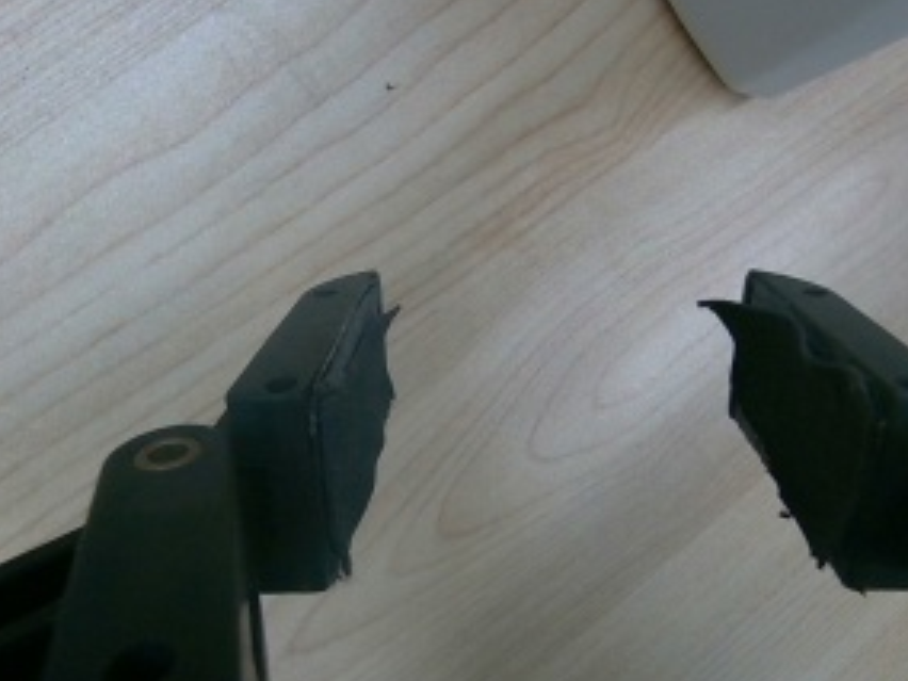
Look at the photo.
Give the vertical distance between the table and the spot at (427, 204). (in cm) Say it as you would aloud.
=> zero centimetres
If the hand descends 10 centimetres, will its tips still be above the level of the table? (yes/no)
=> no
